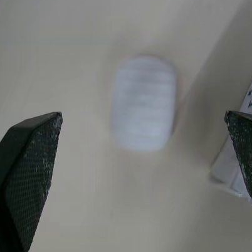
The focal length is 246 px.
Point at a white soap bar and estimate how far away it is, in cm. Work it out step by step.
Position in the image: (144, 101)
Opposite edges: (139, 150), (149, 55)
Span in pixels = sqrt((149 - 139)**2 + (150 - 55)**2) = 96 px
Actual span ~ 6.1 cm
Distance from the camera = focal length * actual span / span in pixels = 246 * 6.1 / 96 = 15.6 cm
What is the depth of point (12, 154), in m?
0.06
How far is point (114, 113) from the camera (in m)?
0.16
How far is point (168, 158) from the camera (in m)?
0.15
